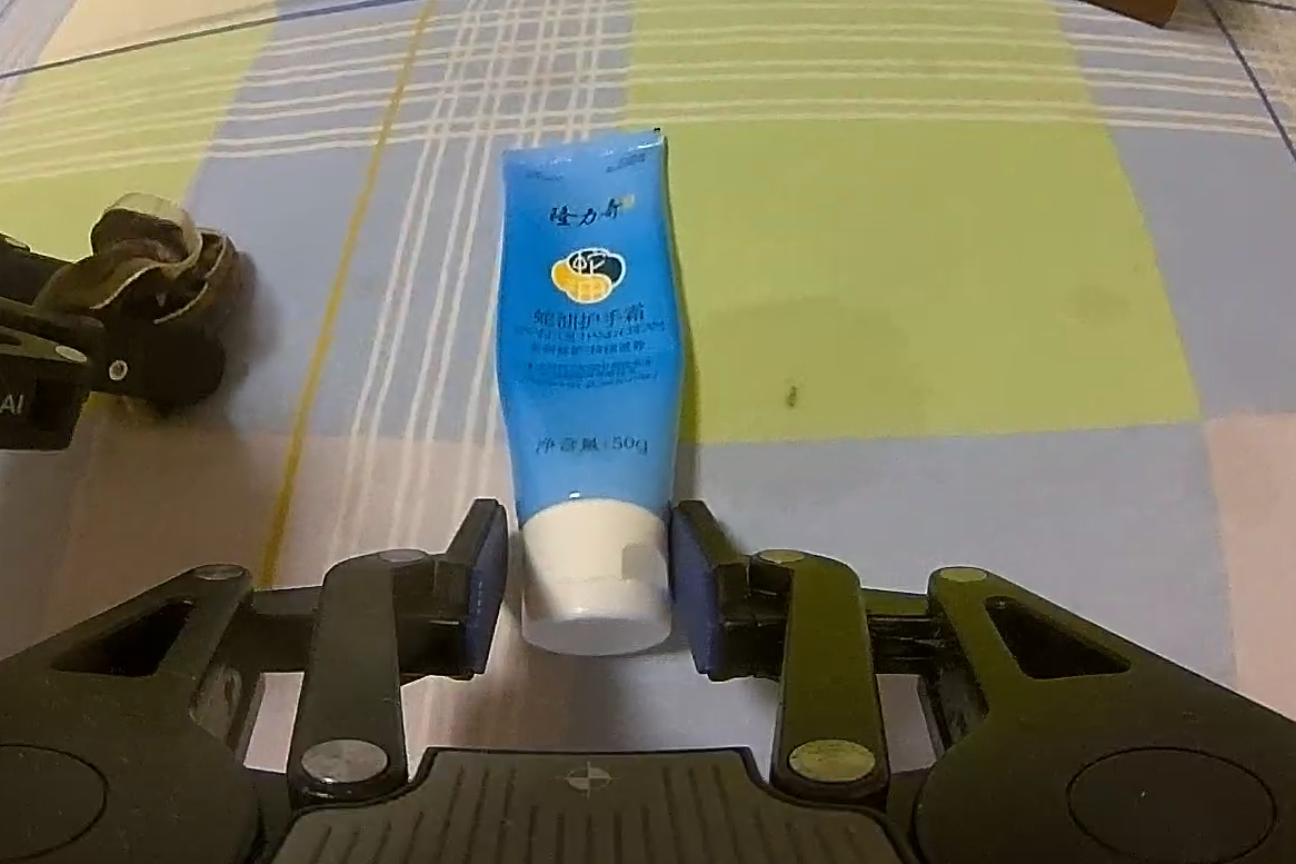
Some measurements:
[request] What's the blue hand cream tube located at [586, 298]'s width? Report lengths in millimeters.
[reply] 35mm.
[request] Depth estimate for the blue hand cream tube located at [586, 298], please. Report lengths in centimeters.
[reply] 17.2cm.
